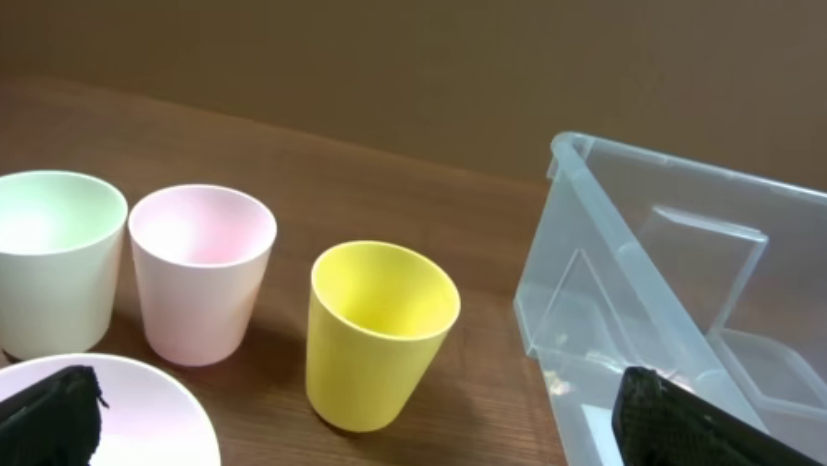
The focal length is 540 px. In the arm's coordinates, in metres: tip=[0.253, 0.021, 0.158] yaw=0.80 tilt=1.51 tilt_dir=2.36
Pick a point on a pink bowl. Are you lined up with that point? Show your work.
Pink bowl: pixel (145, 418)
Where the gripper would land if lowered vertically: below the image
Offset right in the image ≈ -0.067 m
Offset up in the image ≈ 0.094 m
Image right, in the arm's axes = (cos(yaw), sin(yaw)) = (cos(0.80), sin(0.80)) = (0.697, 0.717)
Image up, in the arm's axes = (-sin(yaw), cos(yaw)) = (-0.717, 0.697)
Move = offset right × image right + offset up × image up = -0.067 × (0.697, 0.717) + 0.094 × (-0.717, 0.697) = (-0.114, 0.017) m
Goal = tip + move = (0.253, 0.021) + (-0.114, 0.017) = (0.139, 0.038) m
Distance to move = √((-0.114)² + 0.017²) = 0.115 m
Lined up (within 0.02 m)? 0.115 ≥ 0.02, so no
